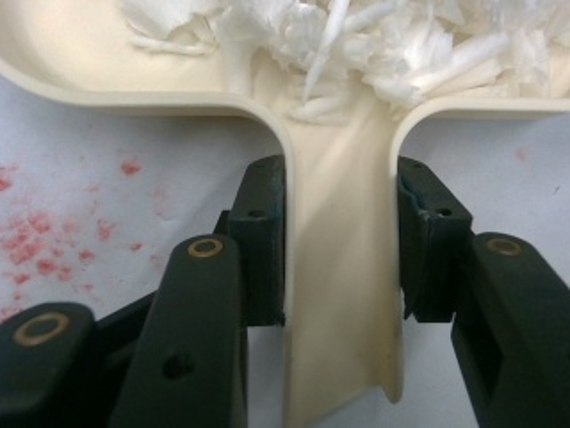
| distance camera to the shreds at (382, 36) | 8.8cm |
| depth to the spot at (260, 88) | 9.9cm |
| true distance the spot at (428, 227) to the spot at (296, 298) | 3.7cm |
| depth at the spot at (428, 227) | 6.9cm |
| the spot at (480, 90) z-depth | 9.3cm |
